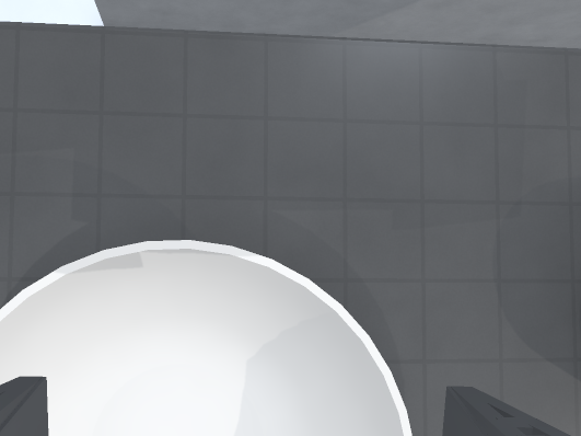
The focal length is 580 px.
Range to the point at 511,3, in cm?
99.3 cm
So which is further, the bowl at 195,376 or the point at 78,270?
the bowl at 195,376
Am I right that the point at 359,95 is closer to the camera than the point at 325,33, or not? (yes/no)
yes
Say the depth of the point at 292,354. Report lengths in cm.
23.0 cm
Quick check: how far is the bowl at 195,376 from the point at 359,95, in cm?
14.0 cm
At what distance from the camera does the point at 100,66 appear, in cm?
24.3 cm
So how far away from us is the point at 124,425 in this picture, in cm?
22.9 cm
